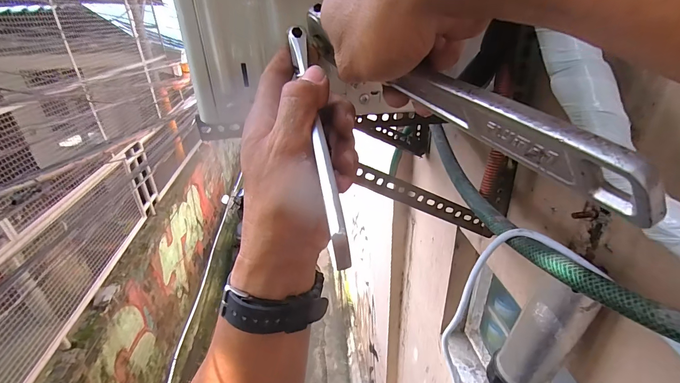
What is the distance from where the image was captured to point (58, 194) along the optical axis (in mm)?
2009

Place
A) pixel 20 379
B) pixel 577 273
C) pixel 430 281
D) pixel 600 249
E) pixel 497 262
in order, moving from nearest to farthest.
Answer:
pixel 577 273
pixel 600 249
pixel 497 262
pixel 430 281
pixel 20 379

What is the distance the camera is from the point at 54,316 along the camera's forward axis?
6.211ft

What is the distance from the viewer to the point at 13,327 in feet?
5.37

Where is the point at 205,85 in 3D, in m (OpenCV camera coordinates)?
(-0.123, -0.097, 0.300)

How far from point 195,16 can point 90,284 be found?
2581 millimetres

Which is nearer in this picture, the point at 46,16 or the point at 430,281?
the point at 430,281

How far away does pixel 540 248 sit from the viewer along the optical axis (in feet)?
1.12

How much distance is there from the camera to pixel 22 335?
5.490ft

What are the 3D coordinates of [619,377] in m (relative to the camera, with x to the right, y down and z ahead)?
(0.317, 0.211, 0.372)

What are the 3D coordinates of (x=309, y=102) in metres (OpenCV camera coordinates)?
(-0.018, -0.053, 0.196)

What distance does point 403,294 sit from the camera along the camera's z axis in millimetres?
1294

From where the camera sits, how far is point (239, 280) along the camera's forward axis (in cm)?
21.4

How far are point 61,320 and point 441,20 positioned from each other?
101.64 inches

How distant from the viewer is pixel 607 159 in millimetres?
113

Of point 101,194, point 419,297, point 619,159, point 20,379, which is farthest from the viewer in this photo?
point 101,194

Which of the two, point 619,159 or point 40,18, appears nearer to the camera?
point 619,159

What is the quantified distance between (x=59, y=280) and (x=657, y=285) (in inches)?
102.42

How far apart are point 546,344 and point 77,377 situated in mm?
2469

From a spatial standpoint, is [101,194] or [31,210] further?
[101,194]

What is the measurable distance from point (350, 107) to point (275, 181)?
0.07 metres

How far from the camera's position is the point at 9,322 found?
1621mm

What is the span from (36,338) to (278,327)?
2.31 metres
